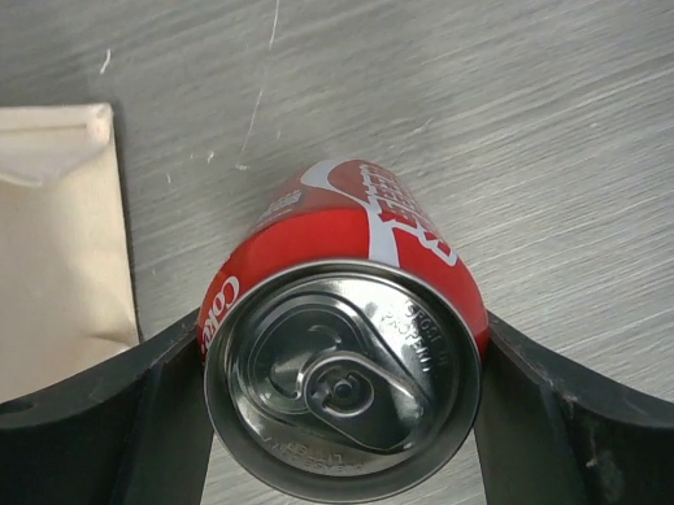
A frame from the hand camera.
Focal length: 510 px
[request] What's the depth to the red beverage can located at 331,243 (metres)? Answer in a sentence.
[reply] Relative to the camera, the red beverage can located at 331,243 sits at a depth of 0.11m.
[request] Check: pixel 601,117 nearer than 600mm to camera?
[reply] yes
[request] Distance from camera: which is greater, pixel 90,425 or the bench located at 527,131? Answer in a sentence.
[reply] Of pixel 90,425 and the bench located at 527,131, the camera is farther from the bench located at 527,131.
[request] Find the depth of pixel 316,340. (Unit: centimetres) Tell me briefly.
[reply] The range from the camera to pixel 316,340 is 11cm.
